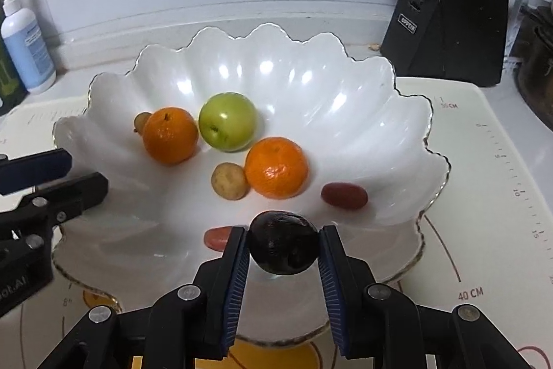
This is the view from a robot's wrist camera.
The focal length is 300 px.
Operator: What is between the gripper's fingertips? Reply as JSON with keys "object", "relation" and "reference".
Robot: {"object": "dark round fruit", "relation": "between", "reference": "gripper fingertips"}
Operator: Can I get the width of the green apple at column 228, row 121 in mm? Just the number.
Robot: 50
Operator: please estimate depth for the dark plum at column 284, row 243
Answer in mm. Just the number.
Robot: 111
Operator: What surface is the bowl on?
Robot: It sits on a pale mat with printed measurement markings.
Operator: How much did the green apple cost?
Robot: Can't tell from the photo.
